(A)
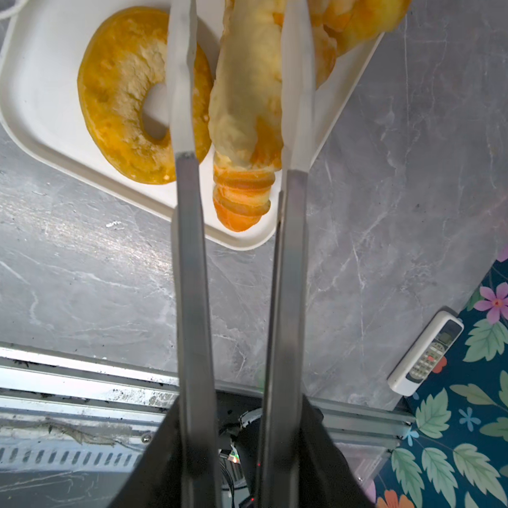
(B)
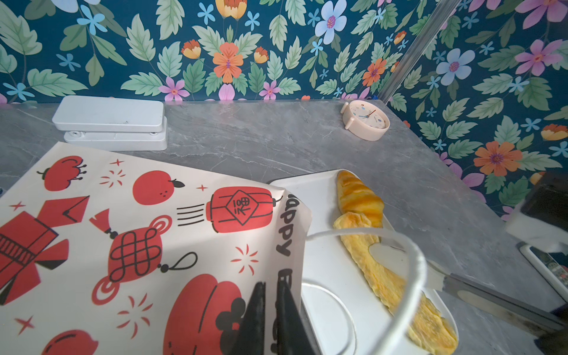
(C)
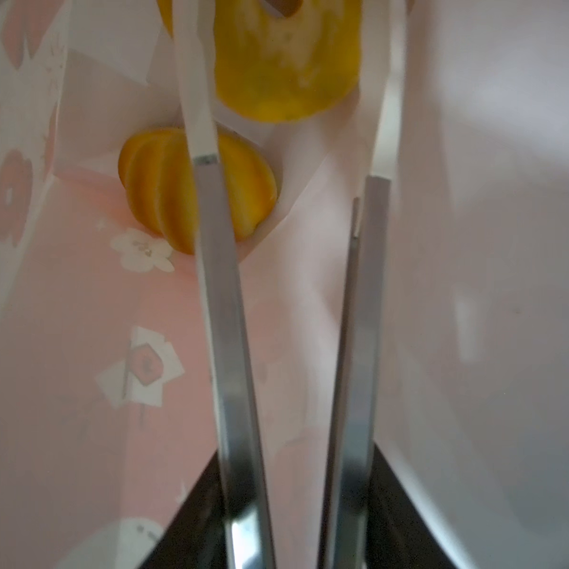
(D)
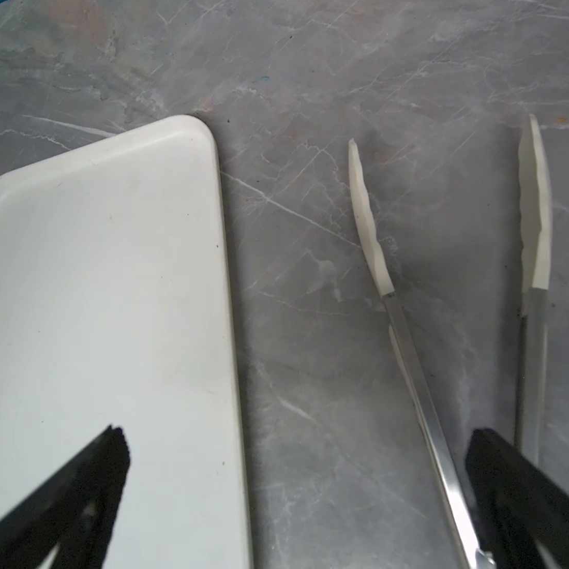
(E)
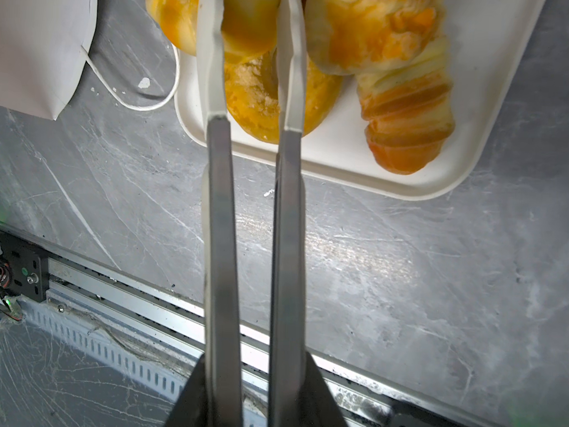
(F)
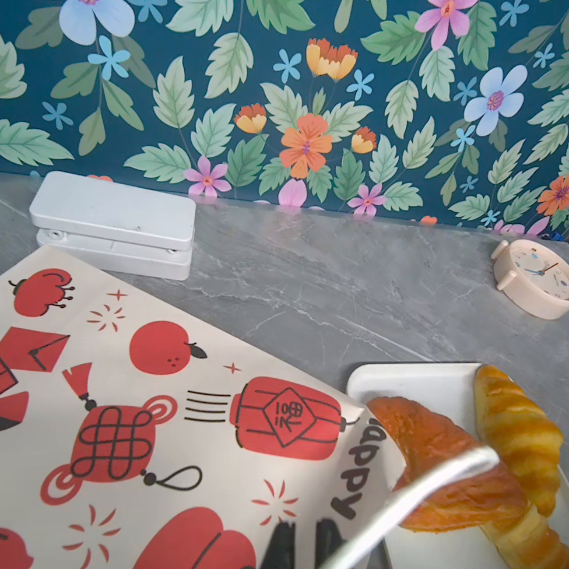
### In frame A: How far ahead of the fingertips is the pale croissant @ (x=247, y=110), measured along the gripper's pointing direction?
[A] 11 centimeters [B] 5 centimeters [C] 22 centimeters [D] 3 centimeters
A

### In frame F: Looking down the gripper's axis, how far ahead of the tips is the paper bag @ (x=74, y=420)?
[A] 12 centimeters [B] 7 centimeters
A

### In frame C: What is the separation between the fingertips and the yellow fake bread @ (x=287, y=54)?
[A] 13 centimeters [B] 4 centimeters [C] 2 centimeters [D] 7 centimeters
A

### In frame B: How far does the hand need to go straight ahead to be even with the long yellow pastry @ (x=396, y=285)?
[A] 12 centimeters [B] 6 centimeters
A

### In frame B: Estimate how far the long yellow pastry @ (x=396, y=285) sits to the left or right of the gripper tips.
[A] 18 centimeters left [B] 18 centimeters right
B

